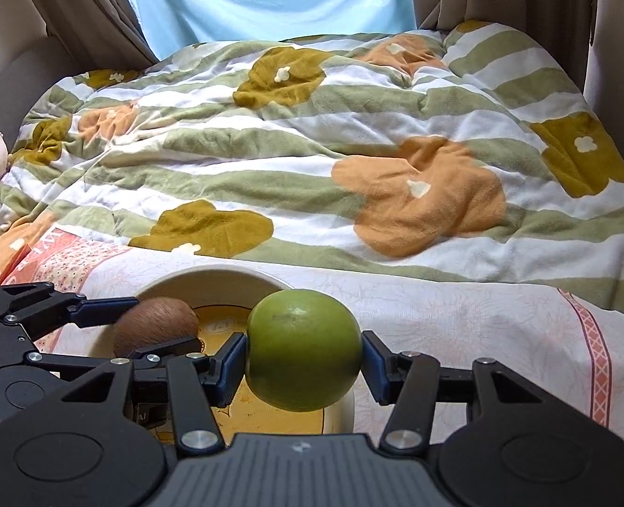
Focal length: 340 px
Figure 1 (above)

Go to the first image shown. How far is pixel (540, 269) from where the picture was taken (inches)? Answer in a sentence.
The distance between the lens and pixel (540, 269) is 16 inches.
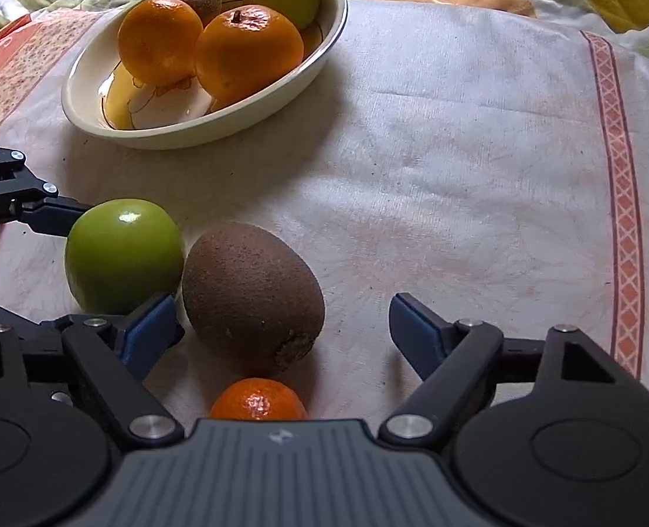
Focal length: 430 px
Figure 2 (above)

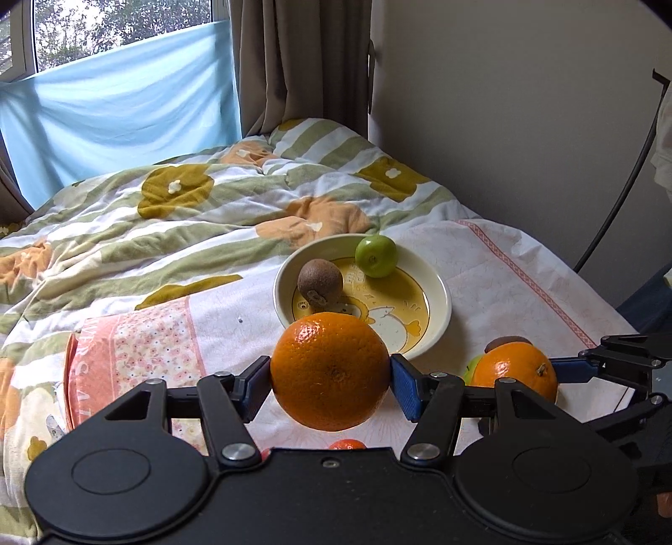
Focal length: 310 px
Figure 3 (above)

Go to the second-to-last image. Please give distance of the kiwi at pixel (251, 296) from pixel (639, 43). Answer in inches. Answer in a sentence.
The 3D distance between the kiwi at pixel (251, 296) and pixel (639, 43) comes to 26 inches.
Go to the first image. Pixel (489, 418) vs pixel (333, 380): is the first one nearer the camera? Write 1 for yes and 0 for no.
1
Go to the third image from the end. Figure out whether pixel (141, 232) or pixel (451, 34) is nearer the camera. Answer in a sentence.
For pixel (451, 34) versus pixel (141, 232), closer to the camera is pixel (141, 232).
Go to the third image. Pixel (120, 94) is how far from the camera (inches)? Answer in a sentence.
The distance from the camera to pixel (120, 94) is 37 inches.
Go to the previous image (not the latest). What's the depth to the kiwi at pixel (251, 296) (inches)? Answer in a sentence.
The kiwi at pixel (251, 296) is at a depth of 6 inches.
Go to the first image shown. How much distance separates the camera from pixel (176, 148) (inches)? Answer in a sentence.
The z-distance from the camera to pixel (176, 148) is 29 inches.
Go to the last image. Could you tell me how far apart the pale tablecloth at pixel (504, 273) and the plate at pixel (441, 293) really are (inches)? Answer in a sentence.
The estimated distance from the plate at pixel (441, 293) to the pale tablecloth at pixel (504, 273) is 6 inches.
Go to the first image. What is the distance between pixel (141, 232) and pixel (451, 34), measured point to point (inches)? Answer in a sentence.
The Euclidean distance from pixel (141, 232) to pixel (451, 34) measures 39 inches.
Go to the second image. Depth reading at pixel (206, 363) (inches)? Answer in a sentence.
In camera coordinates, pixel (206, 363) has a depth of 7 inches.
